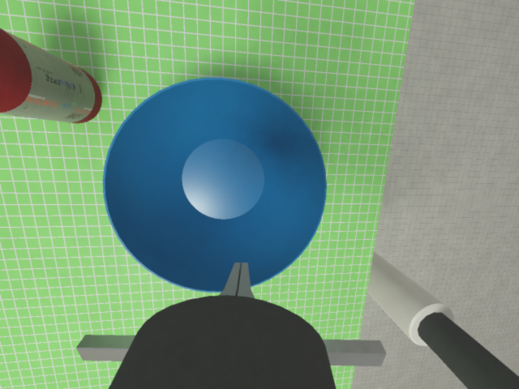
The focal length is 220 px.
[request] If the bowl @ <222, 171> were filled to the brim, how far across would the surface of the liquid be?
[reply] 8.1 in.
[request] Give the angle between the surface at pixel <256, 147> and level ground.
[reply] 54 degrees.
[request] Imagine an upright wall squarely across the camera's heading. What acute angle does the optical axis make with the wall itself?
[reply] 15 degrees.
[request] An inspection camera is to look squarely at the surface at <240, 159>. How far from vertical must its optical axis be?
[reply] 0 degrees.
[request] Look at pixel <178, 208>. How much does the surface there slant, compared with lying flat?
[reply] 56 degrees.
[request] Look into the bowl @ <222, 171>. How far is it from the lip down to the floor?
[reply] 3.7 in.
